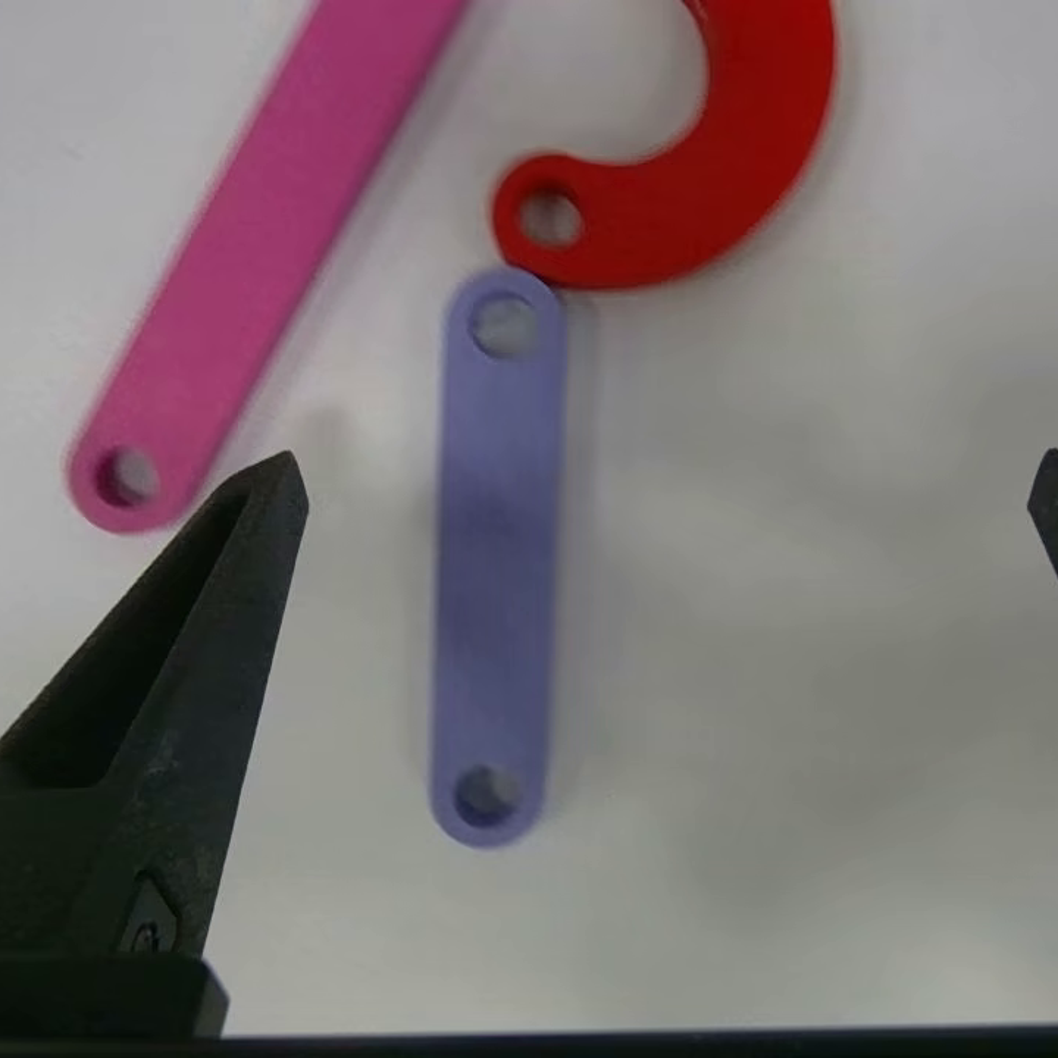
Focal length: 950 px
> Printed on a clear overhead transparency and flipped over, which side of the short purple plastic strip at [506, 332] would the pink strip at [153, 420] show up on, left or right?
right
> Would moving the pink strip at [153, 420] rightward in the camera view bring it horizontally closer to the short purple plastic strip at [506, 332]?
yes
